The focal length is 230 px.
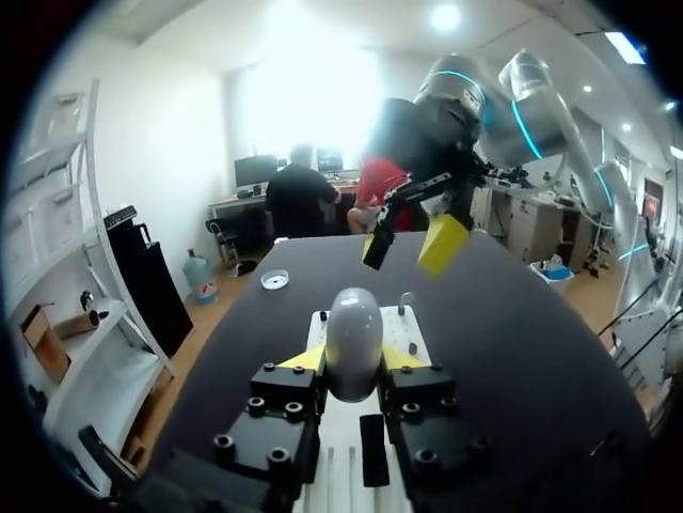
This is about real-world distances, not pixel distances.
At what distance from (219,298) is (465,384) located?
2.02 m

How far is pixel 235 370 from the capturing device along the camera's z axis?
252mm

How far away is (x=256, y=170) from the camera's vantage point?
2.27 metres

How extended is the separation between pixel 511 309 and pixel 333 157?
2495mm

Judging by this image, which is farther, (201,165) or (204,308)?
(201,165)

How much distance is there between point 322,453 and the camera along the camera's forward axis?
0.15 m

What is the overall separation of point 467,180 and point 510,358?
0.781 feet

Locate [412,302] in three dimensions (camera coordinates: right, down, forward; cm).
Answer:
(10.3, 7.0, 36.6)

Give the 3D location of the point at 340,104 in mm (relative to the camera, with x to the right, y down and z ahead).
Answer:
(-130, -1907, 2241)

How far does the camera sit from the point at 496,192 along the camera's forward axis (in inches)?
70.67

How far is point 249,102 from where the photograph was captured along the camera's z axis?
2.17 metres

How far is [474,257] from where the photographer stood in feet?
1.63

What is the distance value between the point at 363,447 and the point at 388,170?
174.2 centimetres

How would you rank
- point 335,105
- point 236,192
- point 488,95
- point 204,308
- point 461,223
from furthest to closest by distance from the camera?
point 236,192
point 335,105
point 204,308
point 488,95
point 461,223

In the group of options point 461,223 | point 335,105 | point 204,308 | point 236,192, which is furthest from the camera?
point 236,192

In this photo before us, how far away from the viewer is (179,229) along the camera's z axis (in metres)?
1.65

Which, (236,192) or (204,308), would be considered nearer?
(204,308)

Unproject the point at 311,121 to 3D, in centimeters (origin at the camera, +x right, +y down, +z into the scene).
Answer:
(-49.9, -172.4, 234.7)

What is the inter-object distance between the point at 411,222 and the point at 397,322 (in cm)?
129.4

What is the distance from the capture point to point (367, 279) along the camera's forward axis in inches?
17.63

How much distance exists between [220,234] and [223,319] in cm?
189.8

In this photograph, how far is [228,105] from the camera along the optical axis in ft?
7.05

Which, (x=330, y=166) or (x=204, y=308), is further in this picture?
(x=330, y=166)
